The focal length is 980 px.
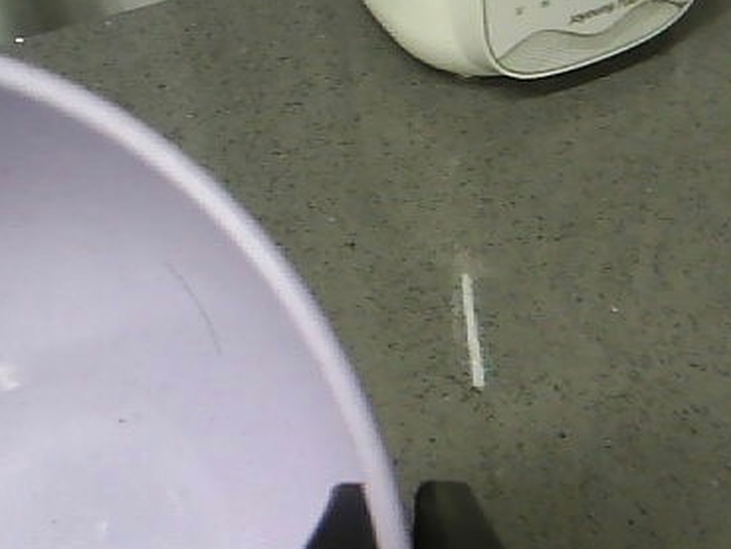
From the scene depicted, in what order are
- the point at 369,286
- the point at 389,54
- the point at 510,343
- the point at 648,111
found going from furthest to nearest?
the point at 389,54, the point at 648,111, the point at 369,286, the point at 510,343

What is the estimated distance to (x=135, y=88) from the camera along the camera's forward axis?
0.65m

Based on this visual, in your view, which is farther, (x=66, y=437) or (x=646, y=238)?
(x=646, y=238)

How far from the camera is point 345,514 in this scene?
10.5cm

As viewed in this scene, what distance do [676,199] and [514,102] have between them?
0.12 metres

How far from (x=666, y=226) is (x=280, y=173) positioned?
0.22 m

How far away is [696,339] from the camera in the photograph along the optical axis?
1.558 ft

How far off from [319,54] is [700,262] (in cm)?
28.8

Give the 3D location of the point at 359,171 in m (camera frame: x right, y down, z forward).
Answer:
(-0.004, -0.060, 0.578)

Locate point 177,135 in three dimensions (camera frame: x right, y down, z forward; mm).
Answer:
(-115, -85, 614)

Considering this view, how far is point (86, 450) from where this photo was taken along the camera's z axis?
16.6 centimetres

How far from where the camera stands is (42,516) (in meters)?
0.17

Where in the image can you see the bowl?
(8, 460)

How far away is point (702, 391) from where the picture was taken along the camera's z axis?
45.5 centimetres

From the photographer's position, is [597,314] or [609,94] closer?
[597,314]

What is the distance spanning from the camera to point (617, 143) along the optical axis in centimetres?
57.0

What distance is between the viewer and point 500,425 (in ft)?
1.49

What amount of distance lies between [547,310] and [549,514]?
114 mm
